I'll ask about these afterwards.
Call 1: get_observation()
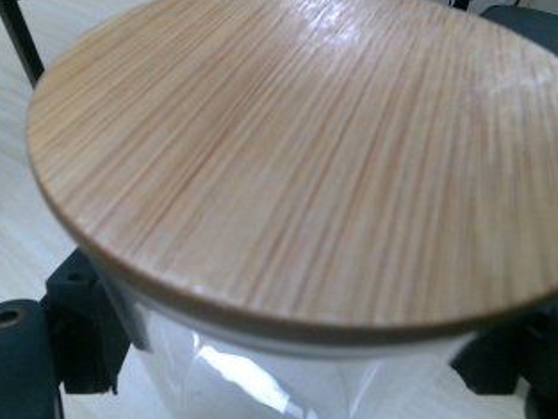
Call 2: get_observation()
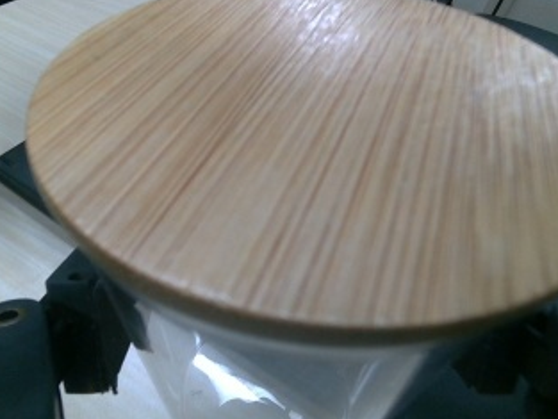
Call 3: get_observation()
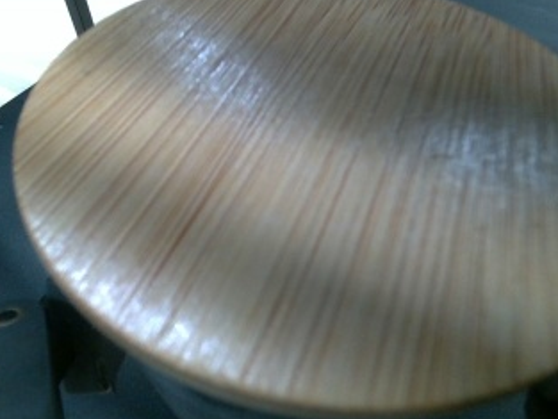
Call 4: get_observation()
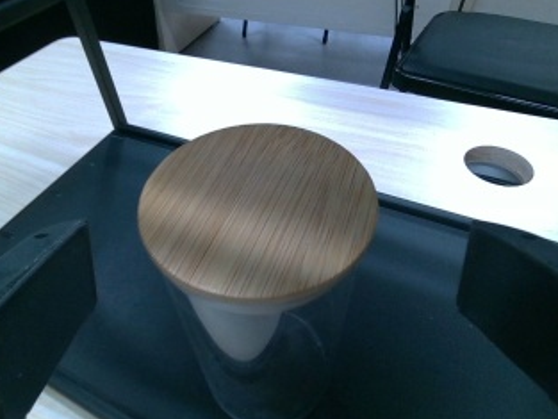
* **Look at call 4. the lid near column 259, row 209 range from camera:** 0.11 m
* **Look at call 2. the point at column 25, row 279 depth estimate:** 0.21 m
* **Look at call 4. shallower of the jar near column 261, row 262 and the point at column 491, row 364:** the jar near column 261, row 262
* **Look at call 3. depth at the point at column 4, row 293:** 0.16 m
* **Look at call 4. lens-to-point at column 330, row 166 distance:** 0.12 m
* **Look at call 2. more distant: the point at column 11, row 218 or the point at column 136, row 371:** the point at column 11, row 218
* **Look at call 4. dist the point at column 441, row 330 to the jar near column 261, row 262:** 0.16 m
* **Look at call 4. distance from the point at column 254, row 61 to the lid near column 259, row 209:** 1.79 m
